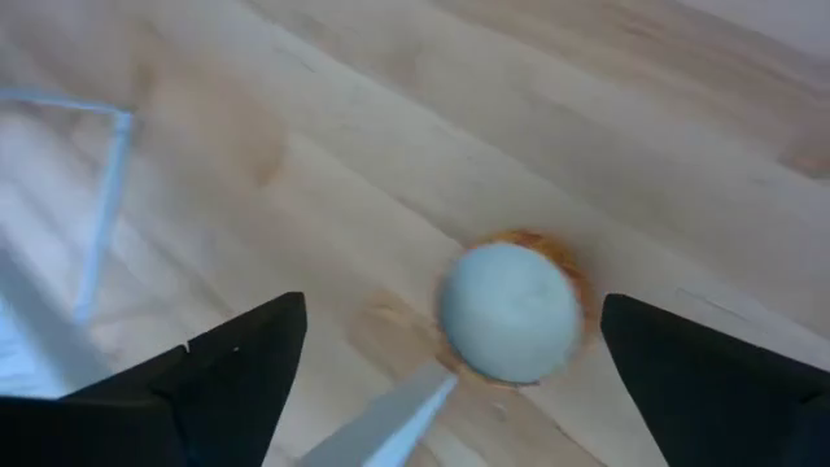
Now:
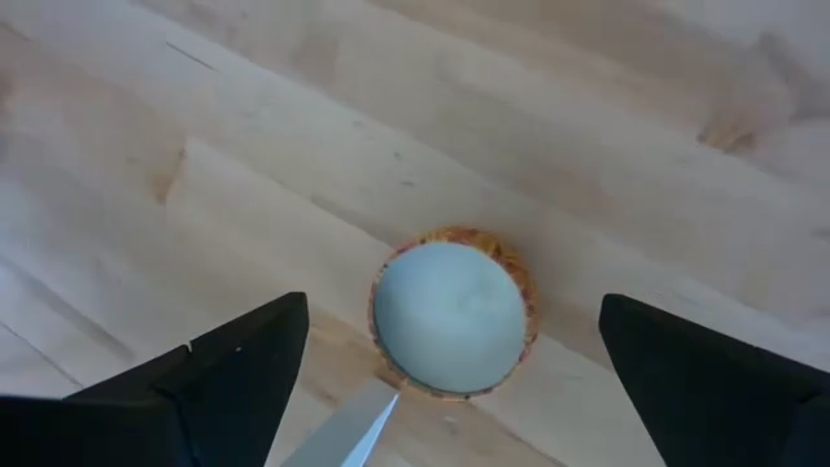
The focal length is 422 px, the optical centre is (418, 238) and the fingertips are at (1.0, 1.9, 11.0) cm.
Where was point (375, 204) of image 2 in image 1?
[448, 202]
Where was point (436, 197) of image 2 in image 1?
[505, 200]
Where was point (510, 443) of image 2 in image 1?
[554, 435]
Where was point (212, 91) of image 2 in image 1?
[314, 93]
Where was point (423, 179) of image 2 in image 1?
[494, 183]
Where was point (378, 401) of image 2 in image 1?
[429, 385]
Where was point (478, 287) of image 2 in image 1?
[537, 289]
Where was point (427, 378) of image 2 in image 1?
[481, 365]
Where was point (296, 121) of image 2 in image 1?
[383, 123]
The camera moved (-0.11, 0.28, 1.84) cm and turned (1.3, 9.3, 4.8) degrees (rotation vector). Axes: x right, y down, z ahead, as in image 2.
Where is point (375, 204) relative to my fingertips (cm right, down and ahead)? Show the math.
In image 1: (448, 202)
Lens distortion: small
Corrected for the turn = (448, 202) rotated by (-1.3, -9.3, -4.8) degrees = (377, 212)
Parallax in y = 212 − 204 = 8 px, too small to triangulate
Estimated depth ≈ 19.4 cm
Right of the camera = (x − centre x) × depth ÷ focal length = (375 − 418) × 19.4 ÷ 422 = -2.0 cm
Down from the camera = (y − centre y) × depth ÷ focal length = (204 − 238) × 19.4 ÷ 422 = -1.6 cm
Offset = (right, down, depth) − fingertips = (-2.0, -1.6, 19.4) − (1.0, 1.9, 11.0) = (-3.0, -3.5, 8.4) cm
Is that point where the fingertips would close? no
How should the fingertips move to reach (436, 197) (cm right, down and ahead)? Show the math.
In image 1: (505, 200)
Lens distortion: small
Corrected for the turn = (505, 200) rotated by (-1.3, -9.3, -4.8) degrees = (432, 206)
Parallax in y = 206 − 197 = 9 px, too small to triangulate
Estimated depth ≈ 18.6 cm
Right of the camera = (x − centre x) × depth ÷ focal length = (436 − 418) × 18.6 ÷ 422 = 0.8 cm
Down from the camera = (y − centre y) × depth ÷ focal length = (197 − 238) × 18.6 ÷ 422 = -1.8 cm
Offset = (right, down, depth) − fingertips = (0.8, -1.8, 18.6) − (1.0, 1.9, 11.0) = (-0.2, -3.7, 7.6) cm
Is that point where the fingertips would close? no
